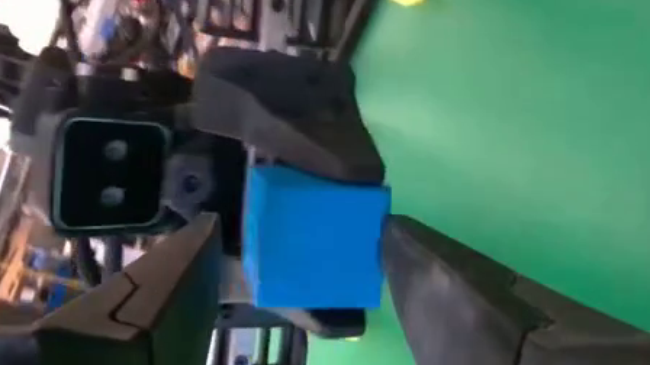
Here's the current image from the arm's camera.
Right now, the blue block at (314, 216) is 0.6 cm from the gripper tips.
